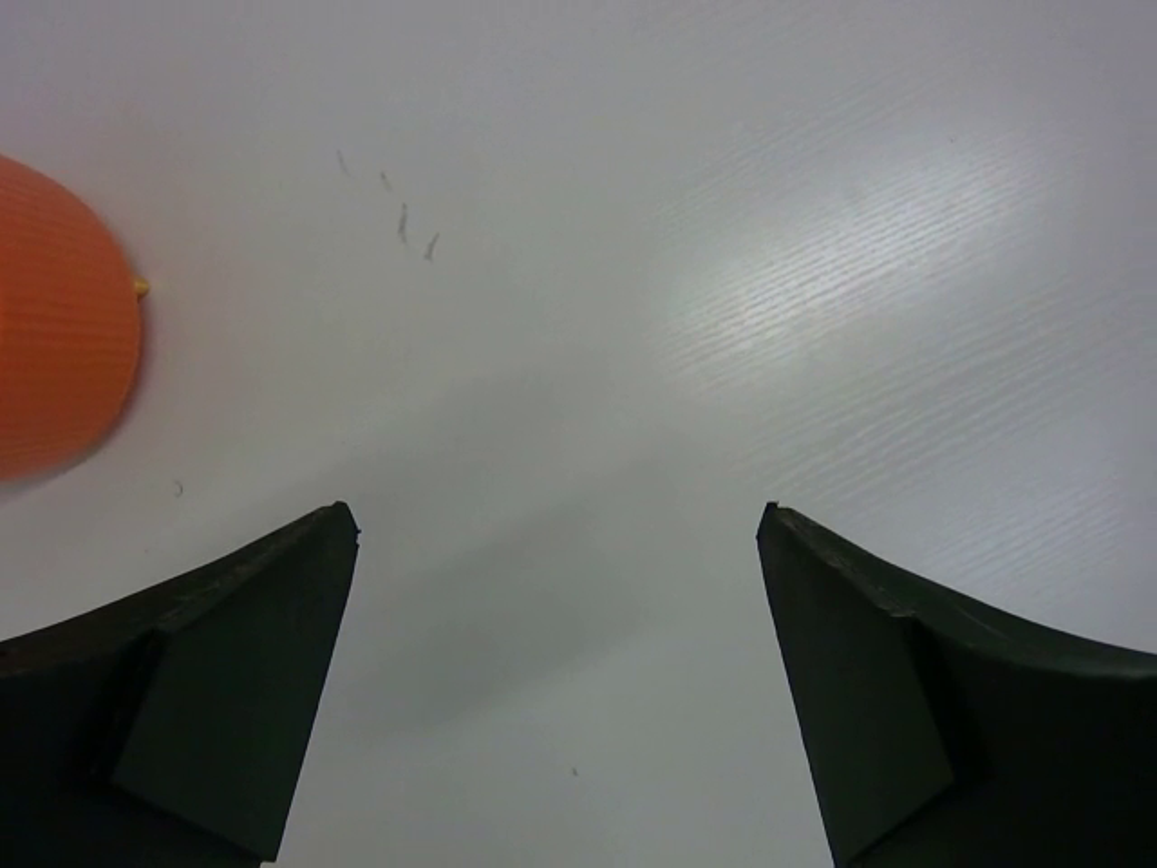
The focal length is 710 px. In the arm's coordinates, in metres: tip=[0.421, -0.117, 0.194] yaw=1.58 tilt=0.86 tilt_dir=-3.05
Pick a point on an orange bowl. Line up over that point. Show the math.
Orange bowl: at (69, 311)
Where the gripper would land: (604, 467)
Gap right in the image ≈ -0.205 m
Gap up in the image ≈ 0.066 m
Image right, in the arm's axes = (cos(yaw), sin(yaw)) = (cos(1.58), sin(1.58)) = (-0.009, 1.000)
Image up, in the arm's axes = (-sin(yaw), cos(yaw)) = (-1.000, -0.009)
Move = gap right × image right + gap up × image up = -0.205 × (-0.009, 1.000) + 0.066 × (-1.000, -0.009) = (-0.064, -0.206) m
Goal = tip + move = (0.421, -0.117) + (-0.064, -0.206) = (0.357, -0.323) m
Length of the move = √((-0.064)² + (-0.206)²) = 0.216 m
Lined up before moving (within 0.02 m)? 0.216 ≥ 0.02, so no
